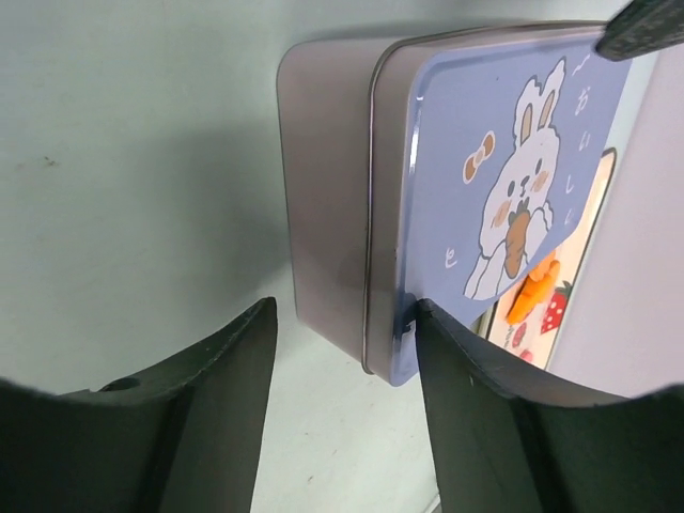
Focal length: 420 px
Looking at this photo, what's the depth of pixel (579, 281)? Answer in cm. No need to be exact.

66 cm.

Which is nearer to the camera, would you say: pixel (195, 199) or pixel (337, 342)?

Pixel (195, 199).

How far back from pixel (179, 223) is pixel (299, 324) along the optical axis? Answer in cm. No need to be exact.

6 cm.

Of pixel (172, 255) and pixel (647, 109), which one is farther from the camera?

Pixel (647, 109).

Give me the direct distance from pixel (647, 109) to pixel (195, 199). Answer in cm. No need to be exact.

61 cm.

